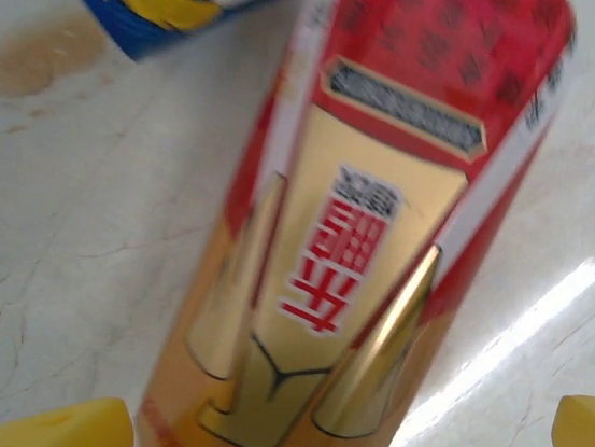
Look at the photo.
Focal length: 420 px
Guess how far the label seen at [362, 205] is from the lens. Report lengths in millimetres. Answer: 86 millimetres
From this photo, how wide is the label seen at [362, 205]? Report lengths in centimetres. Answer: 1.4 centimetres
